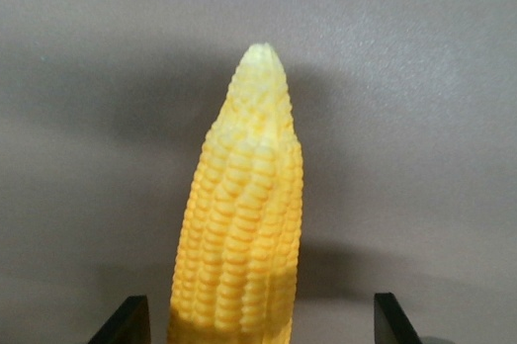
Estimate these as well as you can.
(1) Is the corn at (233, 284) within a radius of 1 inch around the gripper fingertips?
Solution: no
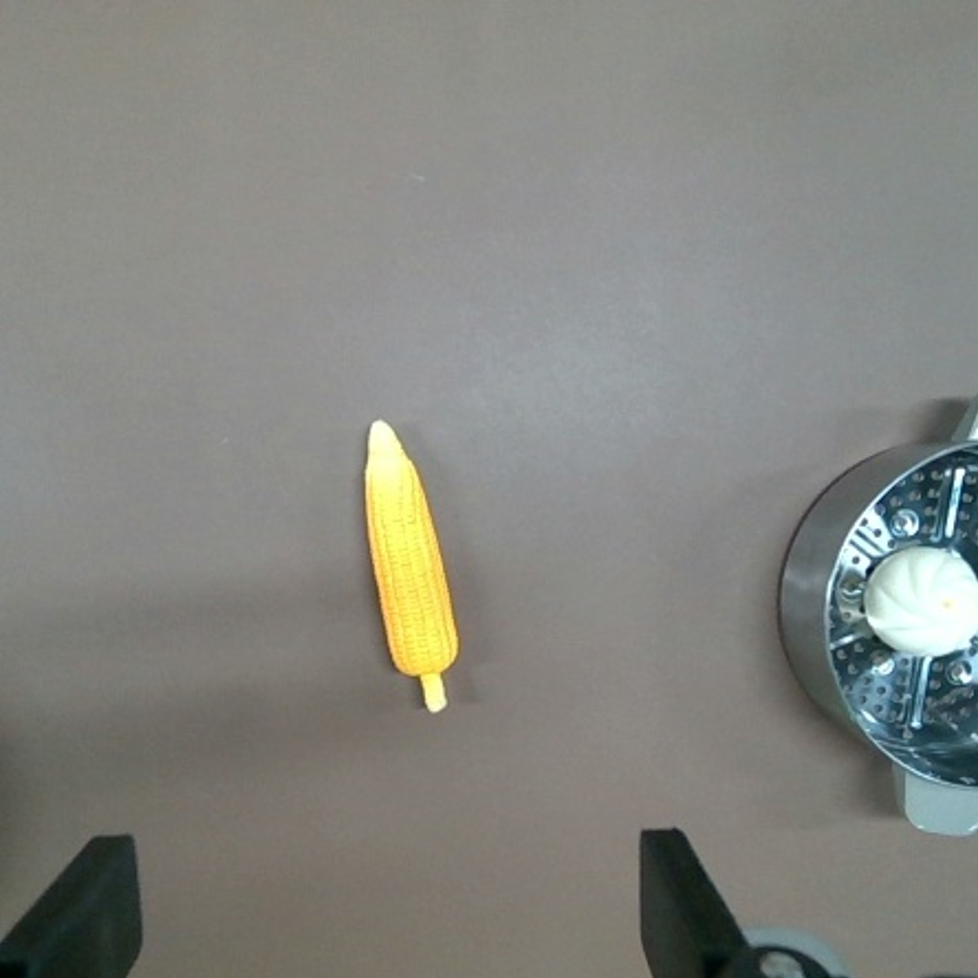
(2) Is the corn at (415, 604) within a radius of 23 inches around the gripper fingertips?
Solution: yes
